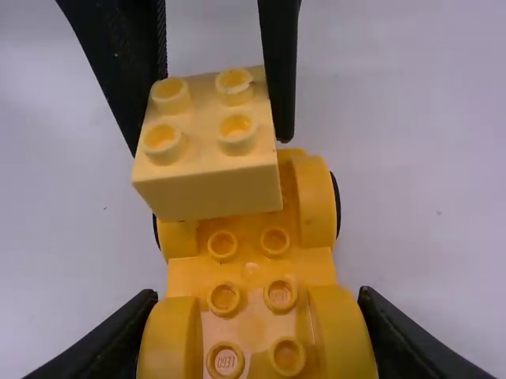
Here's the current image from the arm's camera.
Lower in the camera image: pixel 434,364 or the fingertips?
pixel 434,364
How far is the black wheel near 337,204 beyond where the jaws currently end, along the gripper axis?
around 2 centimetres
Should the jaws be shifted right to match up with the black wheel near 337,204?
yes
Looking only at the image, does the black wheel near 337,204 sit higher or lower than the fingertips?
higher
